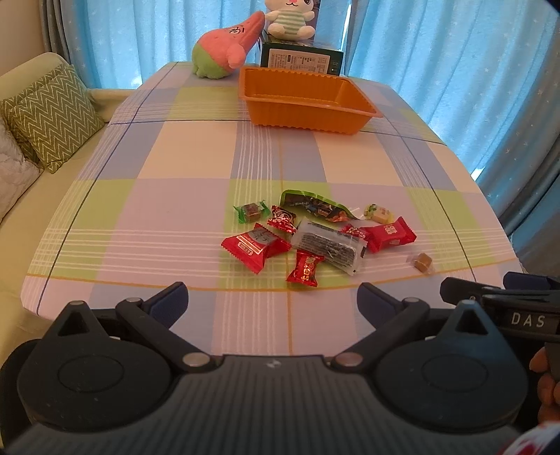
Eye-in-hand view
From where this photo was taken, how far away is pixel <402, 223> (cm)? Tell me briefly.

From where the picture was taken, pixel <402, 223> is about 32.5 centimetres away.

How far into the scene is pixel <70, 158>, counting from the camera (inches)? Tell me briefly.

The depth of pixel <70, 158> is 33.1 inches.

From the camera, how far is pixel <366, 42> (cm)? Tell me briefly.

The distance between the lens and pixel <366, 42> is 75.2 centimetres.

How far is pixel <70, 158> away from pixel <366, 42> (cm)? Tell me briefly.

The segment joining pixel <70, 158> and pixel <366, 42> has a length of 127.3 centimetres.

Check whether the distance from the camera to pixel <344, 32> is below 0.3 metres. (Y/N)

N

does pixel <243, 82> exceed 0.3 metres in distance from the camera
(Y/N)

Y

